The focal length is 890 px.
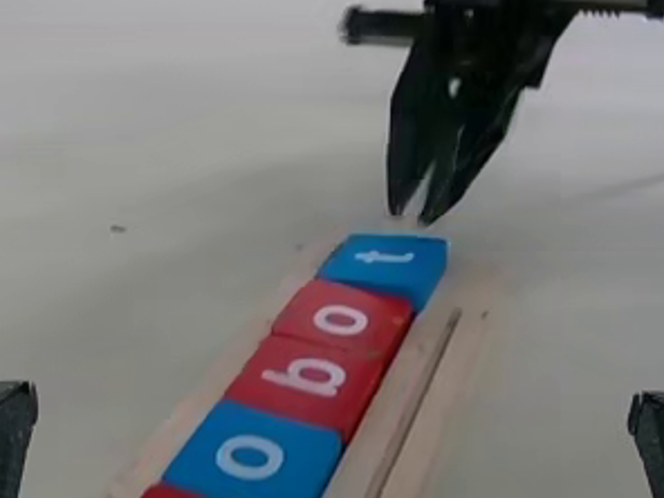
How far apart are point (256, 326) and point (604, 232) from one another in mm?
138

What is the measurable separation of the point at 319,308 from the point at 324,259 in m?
0.05

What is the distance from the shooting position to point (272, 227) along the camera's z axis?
0.31 m

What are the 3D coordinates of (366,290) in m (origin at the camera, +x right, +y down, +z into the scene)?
(0.010, 0.012, 0.250)

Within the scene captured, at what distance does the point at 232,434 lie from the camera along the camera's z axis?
0.620 ft

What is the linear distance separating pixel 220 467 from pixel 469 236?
15.1 centimetres

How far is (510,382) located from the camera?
24.6 centimetres

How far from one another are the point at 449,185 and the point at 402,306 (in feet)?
0.23

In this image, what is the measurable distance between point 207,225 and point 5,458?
0.22m

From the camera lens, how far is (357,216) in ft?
1.04

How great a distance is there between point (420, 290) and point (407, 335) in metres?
0.02

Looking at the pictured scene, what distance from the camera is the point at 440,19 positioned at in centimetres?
29.4

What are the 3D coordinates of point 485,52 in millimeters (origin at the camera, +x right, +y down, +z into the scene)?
(48, -61, 294)

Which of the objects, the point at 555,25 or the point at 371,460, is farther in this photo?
the point at 555,25

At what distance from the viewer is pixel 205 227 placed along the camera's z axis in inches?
12.01

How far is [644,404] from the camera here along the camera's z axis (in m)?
0.10

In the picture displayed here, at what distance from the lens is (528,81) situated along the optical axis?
310mm

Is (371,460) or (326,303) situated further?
(326,303)

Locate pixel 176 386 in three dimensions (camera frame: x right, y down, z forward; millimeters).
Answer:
(-43, 38, 238)

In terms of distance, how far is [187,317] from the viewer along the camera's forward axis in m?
0.26
